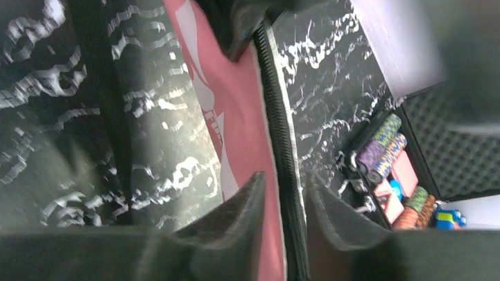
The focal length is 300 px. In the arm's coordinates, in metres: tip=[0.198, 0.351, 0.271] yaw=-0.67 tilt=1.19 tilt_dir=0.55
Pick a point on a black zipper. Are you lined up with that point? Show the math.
Black zipper: at (276, 123)
Spot straight below the gripper: (141, 188)
Error right in the image ≈ -0.003 m
Error up in the image ≈ 0.028 m
Image right, in the arm's axes = (cos(yaw), sin(yaw)) = (cos(-0.67), sin(-0.67)) = (0.784, -0.621)
Image up, in the arm's axes = (-sin(yaw), cos(yaw)) = (0.621, 0.784)
Move = error right · image right + error up · image up = -0.003 · (0.784, -0.621) + 0.028 · (0.621, 0.784) = (0.015, 0.024) m
Goal = tip + move = (0.198, 0.351) + (0.015, 0.024) = (0.213, 0.375) m
Distance to move = √(0.015² + 0.024²) = 0.028 m
Lined up (within 0.02 m)? 0.028 ≥ 0.02, so no
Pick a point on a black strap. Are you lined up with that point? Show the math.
Black strap: at (98, 42)
Spot straight below the gripper: (141, 188)
Error right in the image ≈ -0.060 m
Error up in the image ≈ 0.156 m
Image right, in the arm's axes = (cos(yaw), sin(yaw)) = (cos(-0.67), sin(-0.67)) = (0.784, -0.621)
Image up, in the arm's axes = (-sin(yaw), cos(yaw)) = (0.621, 0.784)
Move = error right · image right + error up · image up = -0.060 · (0.784, -0.621) + 0.156 · (0.621, 0.784) = (0.050, 0.160) m
Goal = tip + move = (0.198, 0.351) + (0.050, 0.160) = (0.248, 0.511) m
Distance to move = √(0.050² + 0.160²) = 0.168 m
Lined up (within 0.02 m)? 0.168 ≥ 0.02, so no
